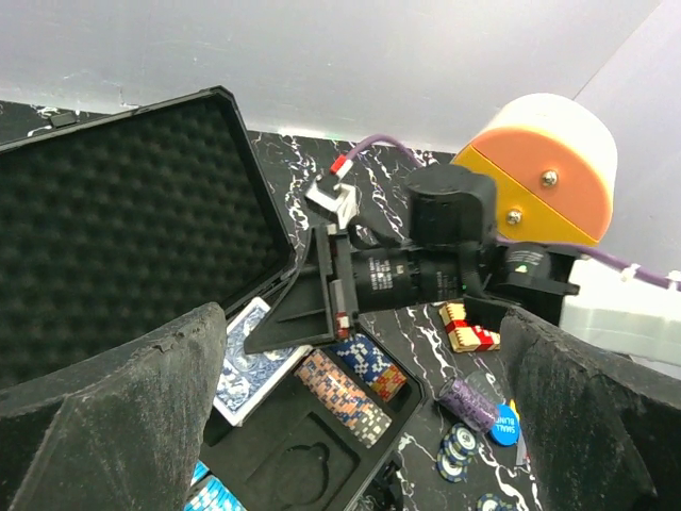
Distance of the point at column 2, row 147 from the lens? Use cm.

34.9 centimeters

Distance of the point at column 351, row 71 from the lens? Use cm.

73.0 centimeters

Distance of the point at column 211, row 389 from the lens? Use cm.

13.8 centimeters

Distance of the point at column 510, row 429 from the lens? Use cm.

56.6 centimeters

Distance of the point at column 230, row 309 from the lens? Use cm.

47.8 centimeters

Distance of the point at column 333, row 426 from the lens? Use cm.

44.4 centimeters

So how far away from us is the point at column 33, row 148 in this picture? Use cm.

37.1 centimeters

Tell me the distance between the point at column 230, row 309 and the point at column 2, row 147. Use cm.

22.9 centimeters

